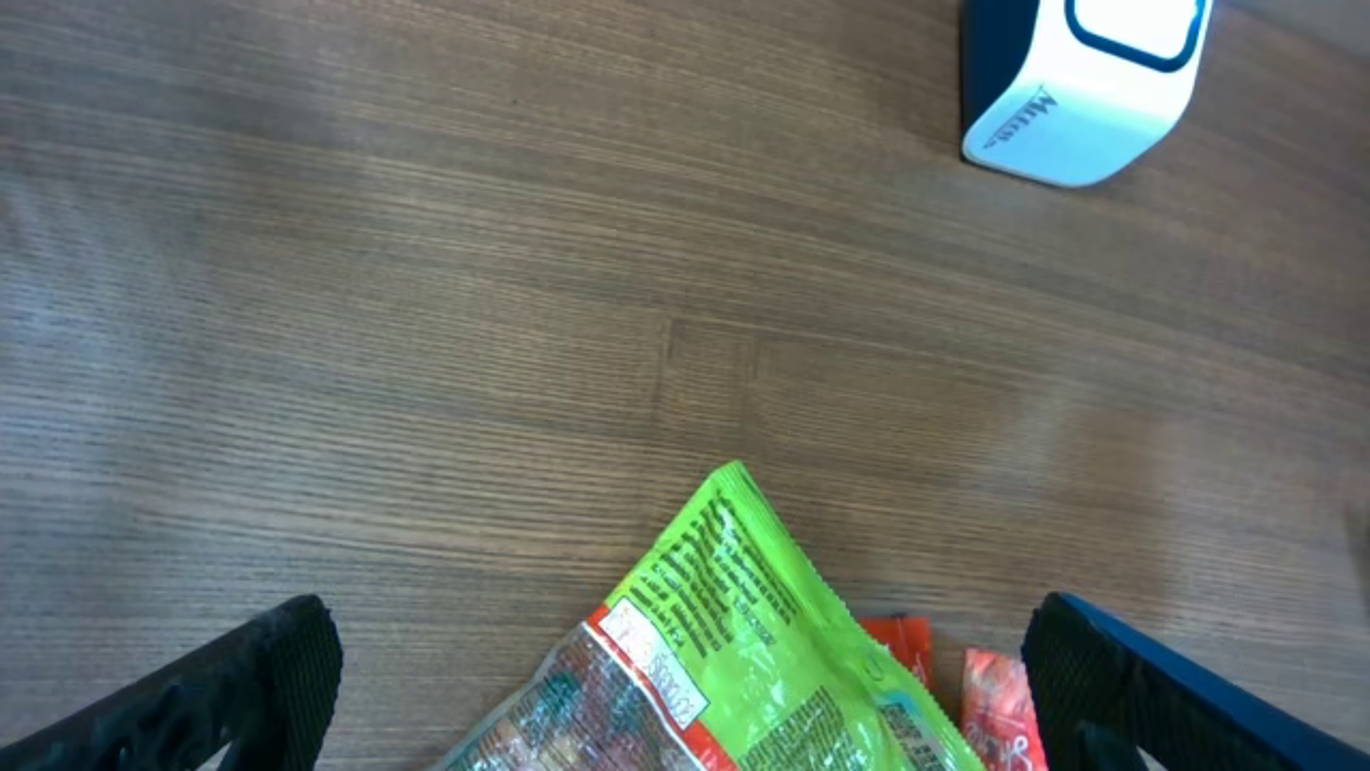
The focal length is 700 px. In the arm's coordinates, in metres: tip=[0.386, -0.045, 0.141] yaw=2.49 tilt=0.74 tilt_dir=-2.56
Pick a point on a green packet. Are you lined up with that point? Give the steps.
Green packet: pixel (720, 673)
Spot straight below the gripper: (549, 584)
Error right in the picture ~ 0.054 m
Error up in the picture ~ -0.027 m
Picture right, in the arm's axes = (cos(yaw), sin(yaw)) = (cos(2.49), sin(2.49)) = (-0.795, 0.606)
Picture up, in the arm's axes = (-sin(yaw), cos(yaw)) = (-0.606, -0.795)
Move = error right * picture right + error up * picture up = 0.054 * (-0.795, 0.606) + (-0.027) * (-0.606, -0.795) = (-0.027, 0.054) m
New position = tip + move = (0.386, -0.045) + (-0.027, 0.054) = (0.359, 0.009) m
Distance to move = sqrt((-0.027)**2 + 0.054**2) = 0.060 m
Lined up (within 0.02 m)? 0.060 >= 0.02, so no
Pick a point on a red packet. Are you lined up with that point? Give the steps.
Red packet: pixel (996, 709)
Spot straight below the gripper: (549, 584)
Error right in the picture ~ 0.166 m
Error up in the picture ~ -0.044 m
Picture right, in the arm's axes = (cos(yaw), sin(yaw)) = (cos(2.49), sin(2.49)) = (-0.795, 0.606)
Picture up, in the arm's axes = (-sin(yaw), cos(yaw)) = (-0.606, -0.795)
Move = error right * picture right + error up * picture up = 0.166 * (-0.795, 0.606) + (-0.044) * (-0.606, -0.795) = (-0.105, 0.136) m
New position = tip + move = (0.386, -0.045) + (-0.105, 0.136) = (0.281, 0.091) m
Distance to move = sqrt((-0.105)**2 + 0.136**2) = 0.172 m
Lined up (within 0.02 m)? 0.172 >= 0.02, so no
